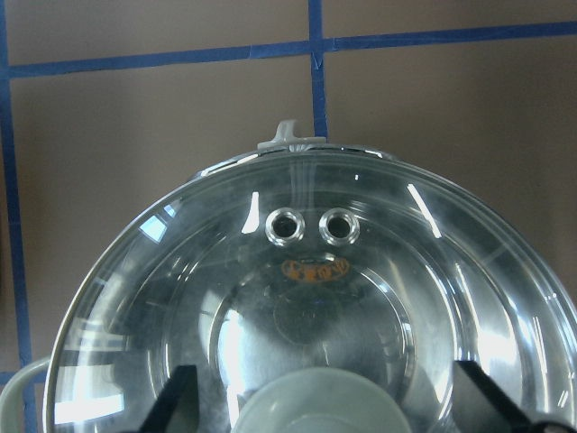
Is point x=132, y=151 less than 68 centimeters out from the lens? yes
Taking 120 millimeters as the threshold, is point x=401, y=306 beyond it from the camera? yes
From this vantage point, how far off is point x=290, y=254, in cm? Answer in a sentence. The range from the camera to point x=290, y=254 is 23 centimeters.
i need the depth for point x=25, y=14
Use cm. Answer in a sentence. Looking through the camera, point x=25, y=14 is about 32 centimeters away.
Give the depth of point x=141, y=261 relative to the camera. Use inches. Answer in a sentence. Point x=141, y=261 appears at a camera distance of 8 inches.
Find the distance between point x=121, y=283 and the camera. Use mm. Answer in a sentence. The depth of point x=121, y=283 is 191 millimeters.
